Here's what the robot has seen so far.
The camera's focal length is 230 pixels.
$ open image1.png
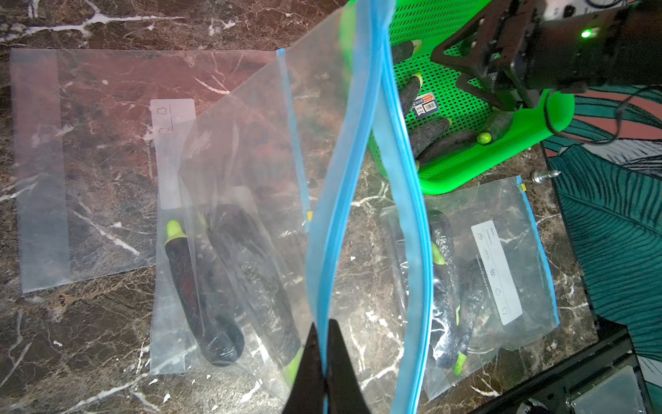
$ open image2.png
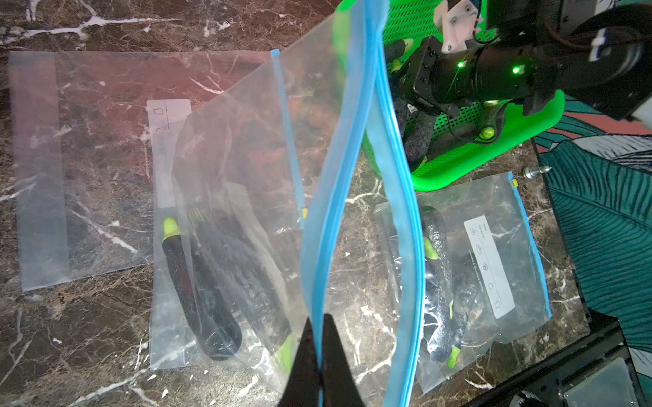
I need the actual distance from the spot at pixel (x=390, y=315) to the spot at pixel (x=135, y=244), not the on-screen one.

My estimate is 35.9 cm.

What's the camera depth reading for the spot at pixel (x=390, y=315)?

It's 34.8 cm away.

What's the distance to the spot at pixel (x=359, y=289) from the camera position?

Maybe 34.2 cm.

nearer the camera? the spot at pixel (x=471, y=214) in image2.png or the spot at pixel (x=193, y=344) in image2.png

I'd say the spot at pixel (x=193, y=344) in image2.png.

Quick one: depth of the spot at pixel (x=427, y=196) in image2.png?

40.0 cm.

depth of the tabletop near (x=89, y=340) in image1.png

The depth is 25.4 cm.

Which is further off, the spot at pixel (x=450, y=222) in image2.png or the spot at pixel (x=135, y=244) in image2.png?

The spot at pixel (x=450, y=222) in image2.png is further away.

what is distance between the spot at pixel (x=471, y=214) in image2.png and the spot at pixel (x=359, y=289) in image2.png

Somewhere around 25.1 cm.

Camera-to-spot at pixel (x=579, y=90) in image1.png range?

Roughly 20.8 cm from the viewpoint.

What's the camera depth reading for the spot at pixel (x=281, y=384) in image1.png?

About 29.5 cm.

